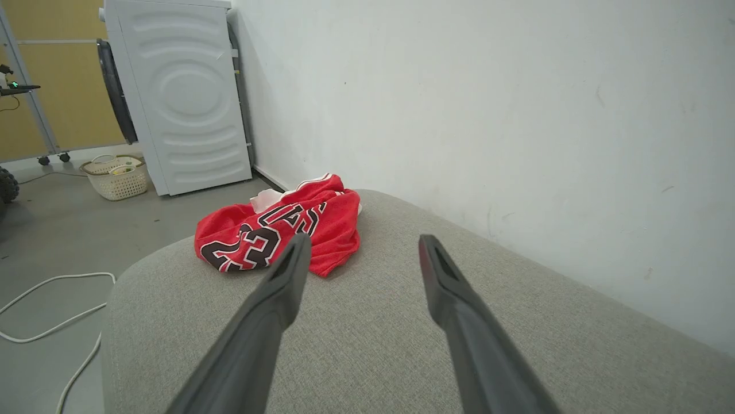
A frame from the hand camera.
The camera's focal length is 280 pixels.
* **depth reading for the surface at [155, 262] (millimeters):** 424
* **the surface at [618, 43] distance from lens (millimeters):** 365
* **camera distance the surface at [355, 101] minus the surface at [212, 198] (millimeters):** -692
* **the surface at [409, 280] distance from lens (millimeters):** 345
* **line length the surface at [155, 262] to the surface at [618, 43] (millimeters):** 728
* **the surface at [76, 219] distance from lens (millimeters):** 1305
